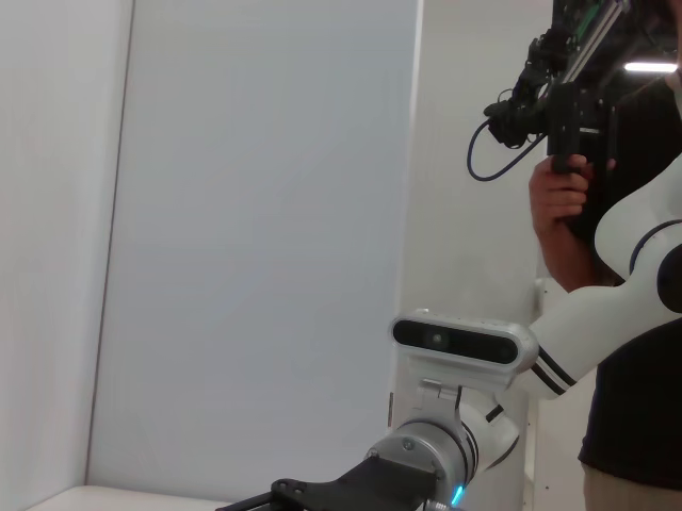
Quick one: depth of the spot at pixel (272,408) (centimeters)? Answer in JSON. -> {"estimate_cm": 84.0}
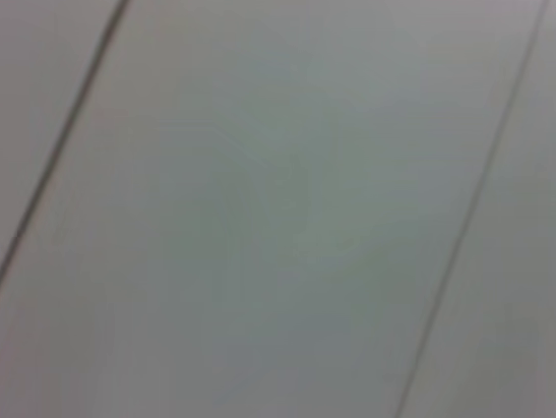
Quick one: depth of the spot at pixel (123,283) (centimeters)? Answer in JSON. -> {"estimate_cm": 38.6}
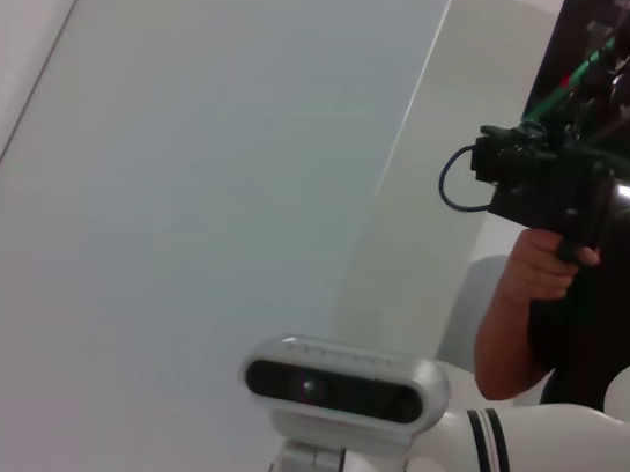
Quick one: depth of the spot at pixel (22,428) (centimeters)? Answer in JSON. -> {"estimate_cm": 71.2}
